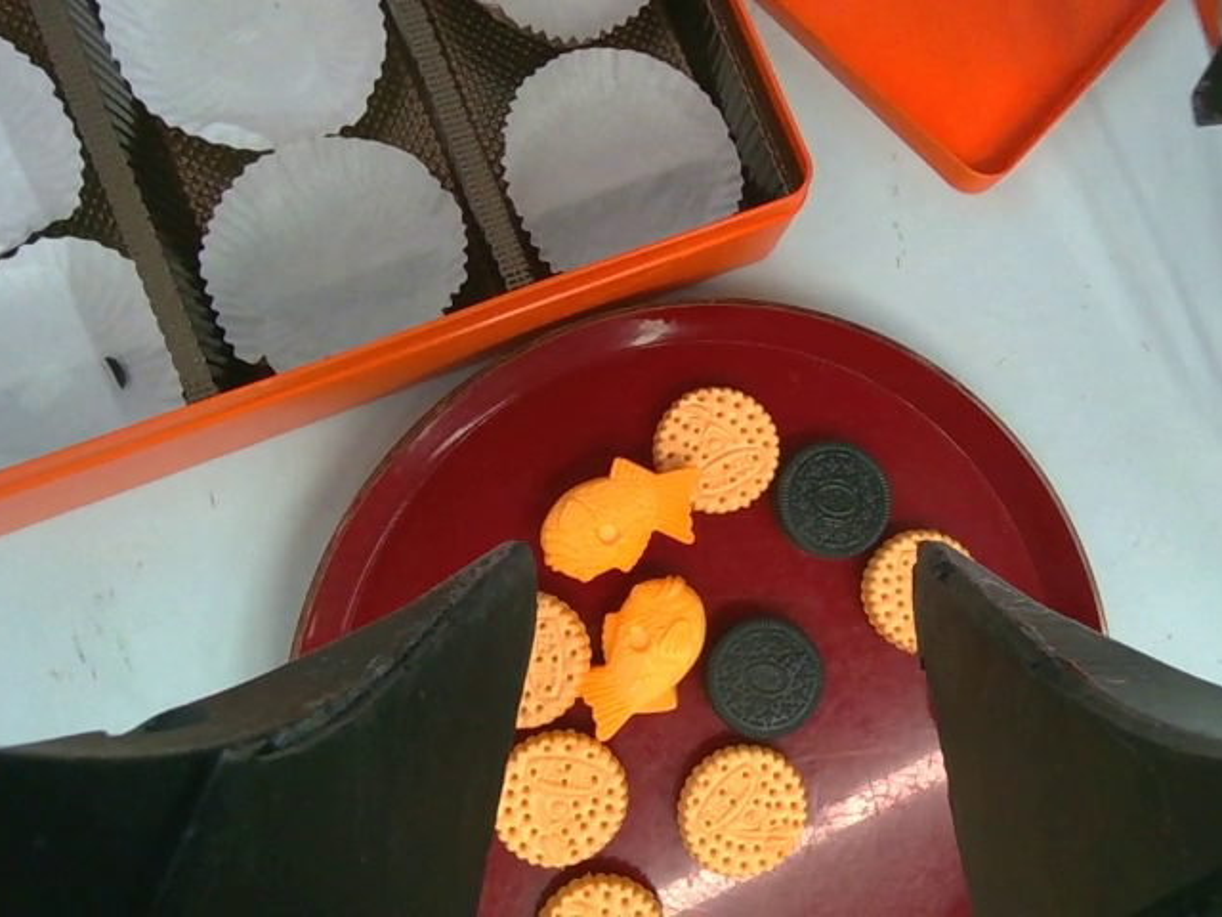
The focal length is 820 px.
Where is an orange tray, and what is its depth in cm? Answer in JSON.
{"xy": [972, 71], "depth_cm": 36.0}
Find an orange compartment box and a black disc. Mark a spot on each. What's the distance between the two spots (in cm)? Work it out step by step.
Orange compartment box: pixel (516, 297), depth ≈ 26.0 cm
Black disc: pixel (764, 667), depth ≈ 30.7 cm
Gap across the image ≈ 15.2 cm
Depth gap = 30.7 - 26.0 = 4.7 cm
Distance = sqrt(gap across the image^2 + depth gap^2) = sqrt(15.2^2 + 4.7^2) = 15.9 cm
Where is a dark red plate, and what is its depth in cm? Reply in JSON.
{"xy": [562, 409], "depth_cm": 31.1}
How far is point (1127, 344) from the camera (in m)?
0.362
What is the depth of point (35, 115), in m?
0.279
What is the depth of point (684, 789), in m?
0.304
